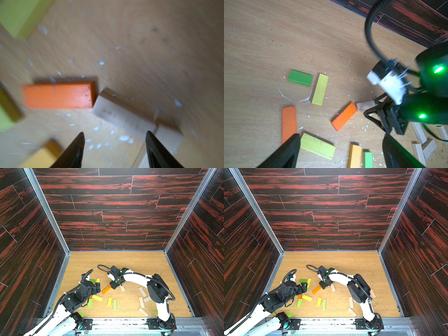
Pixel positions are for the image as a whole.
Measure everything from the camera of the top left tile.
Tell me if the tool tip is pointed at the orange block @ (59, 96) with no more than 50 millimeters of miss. no
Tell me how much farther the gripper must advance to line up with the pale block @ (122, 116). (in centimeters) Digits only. 1.8
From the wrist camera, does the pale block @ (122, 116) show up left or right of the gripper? right
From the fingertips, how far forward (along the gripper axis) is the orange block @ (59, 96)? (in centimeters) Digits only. 2.5
